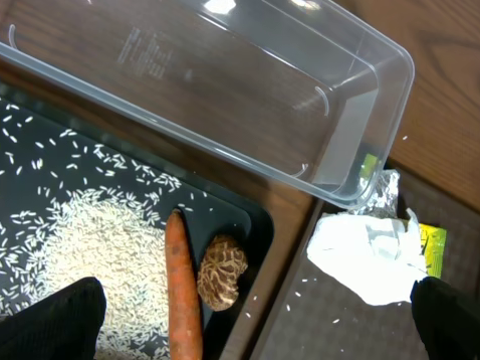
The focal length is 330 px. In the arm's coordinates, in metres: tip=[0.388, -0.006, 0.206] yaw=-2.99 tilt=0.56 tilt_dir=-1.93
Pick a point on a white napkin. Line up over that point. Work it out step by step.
White napkin: pixel (364, 248)
Where the gripper would land: (191, 222)
Error right in the image: about 0.157 m
Error up in the image: about -0.025 m
Image right, in the arm's axes = (cos(yaw), sin(yaw)) = (cos(-2.99), sin(-2.99)) = (-0.989, -0.151)
Image up, in the arm's axes = (-sin(yaw), cos(yaw)) = (0.151, -0.989)
Move = error right * image right + error up * image up = 0.157 * (-0.989, -0.151) + (-0.025) * (0.151, -0.989) = (-0.159, 0.001) m
New position = tip + move = (0.388, -0.006) + (-0.159, 0.001) = (0.229, -0.005) m
Distance to move = sqrt((-0.159)^2 + 0.001^2) = 0.159 m
Lined up before the move (within 0.02 m)? 0.159 >= 0.02, so no
